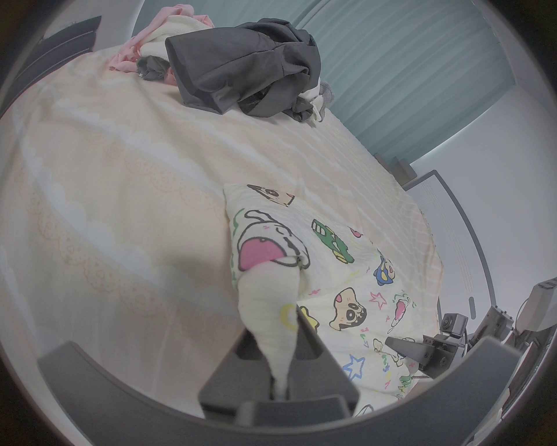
Of the spot at (x=329, y=180) and the spot at (x=244, y=158), the camera is closer to the spot at (x=244, y=158).
The vector from the spot at (x=399, y=138) to the spot at (x=321, y=136) has a length of 1.48m.
From the viewpoint of this photo, the spot at (x=334, y=169) is 0.31m away.
For the spot at (x=207, y=111) versus the spot at (x=353, y=195), closer to the camera is the spot at (x=207, y=111).
Of the spot at (x=321, y=136) and the spot at (x=399, y=138), the more distant from the viewpoint is the spot at (x=399, y=138).
